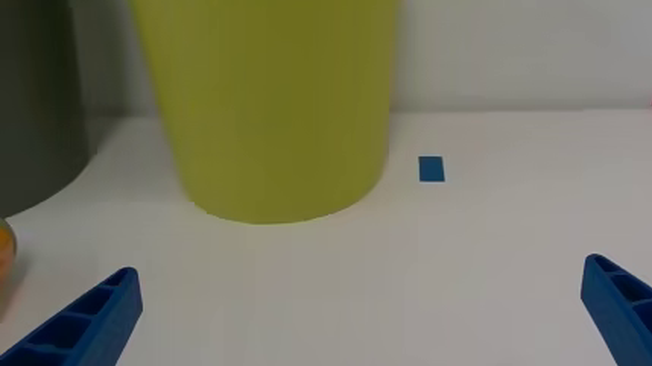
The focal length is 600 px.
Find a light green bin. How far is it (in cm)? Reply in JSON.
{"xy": [260, 31], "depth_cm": 33.3}
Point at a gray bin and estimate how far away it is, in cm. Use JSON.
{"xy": [32, 31], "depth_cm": 39.3}
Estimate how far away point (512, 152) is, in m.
0.486
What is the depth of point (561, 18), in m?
0.519
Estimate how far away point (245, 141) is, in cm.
37.1
